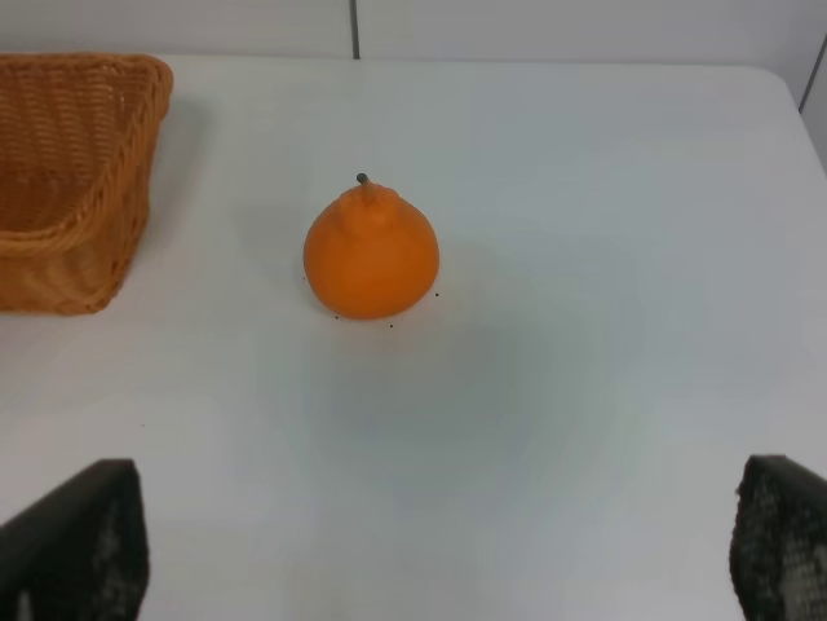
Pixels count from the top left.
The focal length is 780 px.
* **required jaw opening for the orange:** 8.1 cm
